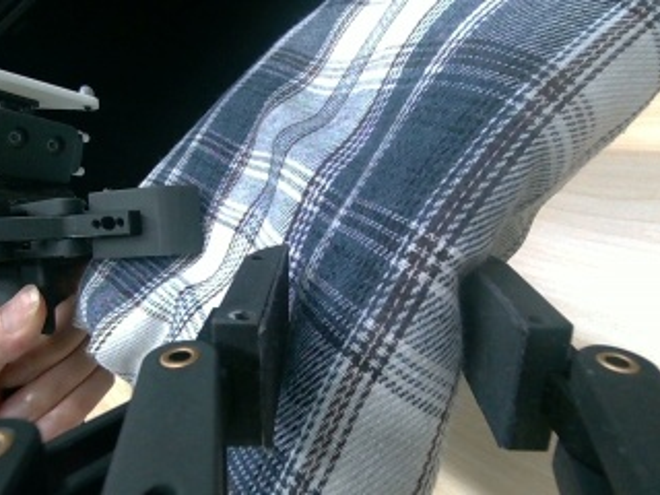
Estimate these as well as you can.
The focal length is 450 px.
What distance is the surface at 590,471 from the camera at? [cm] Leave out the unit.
6

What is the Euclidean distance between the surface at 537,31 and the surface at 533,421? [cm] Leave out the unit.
7

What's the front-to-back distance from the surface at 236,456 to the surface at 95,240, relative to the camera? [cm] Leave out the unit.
7

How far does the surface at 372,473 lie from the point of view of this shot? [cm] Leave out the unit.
8

